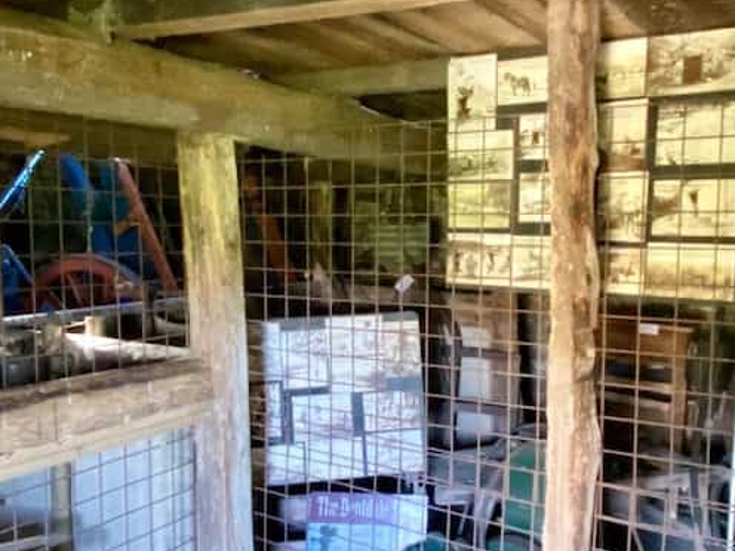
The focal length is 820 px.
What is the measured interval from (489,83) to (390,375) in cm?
91

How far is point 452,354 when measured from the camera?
8.19 ft

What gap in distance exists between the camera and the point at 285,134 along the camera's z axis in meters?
2.42

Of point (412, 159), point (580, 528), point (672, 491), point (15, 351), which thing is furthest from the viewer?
point (412, 159)

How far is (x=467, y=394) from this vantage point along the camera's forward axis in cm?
283

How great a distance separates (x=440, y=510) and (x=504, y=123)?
126 centimetres

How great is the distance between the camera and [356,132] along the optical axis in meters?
2.62

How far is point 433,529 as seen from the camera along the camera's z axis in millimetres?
2625

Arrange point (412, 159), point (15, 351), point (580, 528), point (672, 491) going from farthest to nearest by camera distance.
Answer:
point (412, 159) > point (15, 351) > point (672, 491) > point (580, 528)

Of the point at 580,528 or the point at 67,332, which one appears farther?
the point at 67,332

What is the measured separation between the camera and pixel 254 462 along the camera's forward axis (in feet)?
8.91

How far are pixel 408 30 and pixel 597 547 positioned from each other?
50.6 inches

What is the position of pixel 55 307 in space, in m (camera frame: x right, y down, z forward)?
(-1.23, 0.15, 3.40)

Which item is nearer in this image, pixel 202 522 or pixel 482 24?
pixel 482 24

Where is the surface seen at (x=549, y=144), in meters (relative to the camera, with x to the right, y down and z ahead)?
(0.38, -0.26, 1.69)

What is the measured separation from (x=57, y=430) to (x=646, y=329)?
1.51 m

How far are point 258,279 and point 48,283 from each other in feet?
2.66

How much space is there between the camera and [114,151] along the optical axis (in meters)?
2.54

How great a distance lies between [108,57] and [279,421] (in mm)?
1193

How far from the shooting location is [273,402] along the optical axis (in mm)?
2599

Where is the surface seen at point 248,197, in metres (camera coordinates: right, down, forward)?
(-0.46, -0.29, 3.39)

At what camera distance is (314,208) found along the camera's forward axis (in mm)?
3702

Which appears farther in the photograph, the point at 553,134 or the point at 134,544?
the point at 134,544
